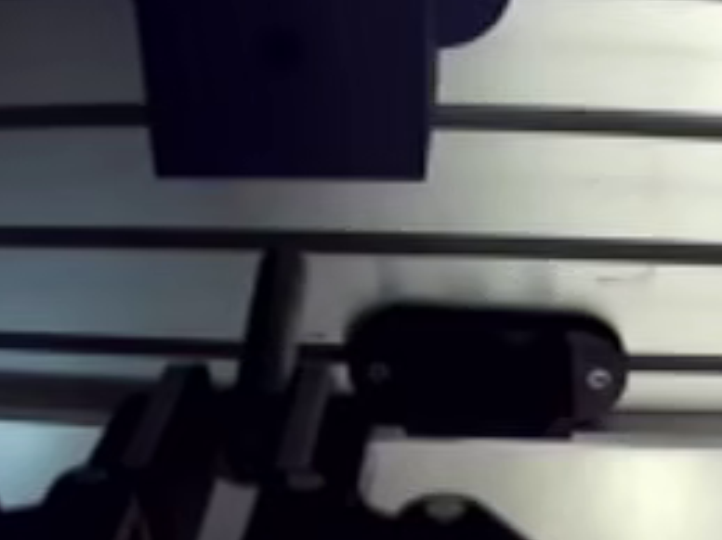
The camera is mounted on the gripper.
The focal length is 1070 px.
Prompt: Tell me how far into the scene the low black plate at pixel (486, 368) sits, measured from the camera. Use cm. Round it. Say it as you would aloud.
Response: thirty-nine centimetres

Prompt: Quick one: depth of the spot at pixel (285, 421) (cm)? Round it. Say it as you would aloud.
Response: sixteen centimetres

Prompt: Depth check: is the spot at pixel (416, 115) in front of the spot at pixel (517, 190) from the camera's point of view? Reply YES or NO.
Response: YES

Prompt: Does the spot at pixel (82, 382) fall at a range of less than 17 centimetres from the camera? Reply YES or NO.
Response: NO

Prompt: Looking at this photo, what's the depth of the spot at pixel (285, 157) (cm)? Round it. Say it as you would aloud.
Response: twenty-eight centimetres

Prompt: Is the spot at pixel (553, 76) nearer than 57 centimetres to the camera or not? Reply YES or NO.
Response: YES

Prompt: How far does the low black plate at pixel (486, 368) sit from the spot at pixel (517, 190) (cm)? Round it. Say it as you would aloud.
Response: seven centimetres

